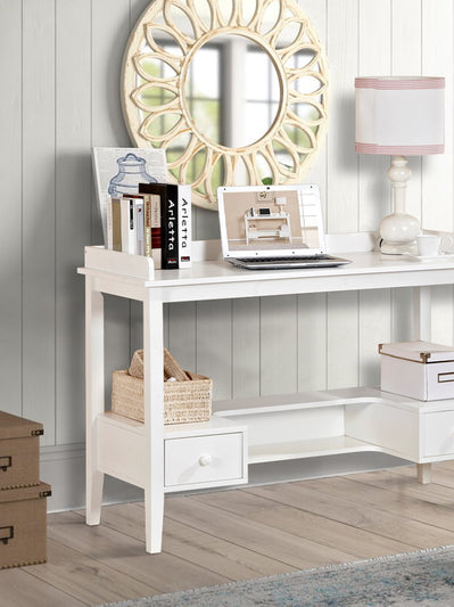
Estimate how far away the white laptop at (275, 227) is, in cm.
540.9
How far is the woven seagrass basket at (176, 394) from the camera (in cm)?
497.2
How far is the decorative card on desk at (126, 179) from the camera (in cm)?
530.4
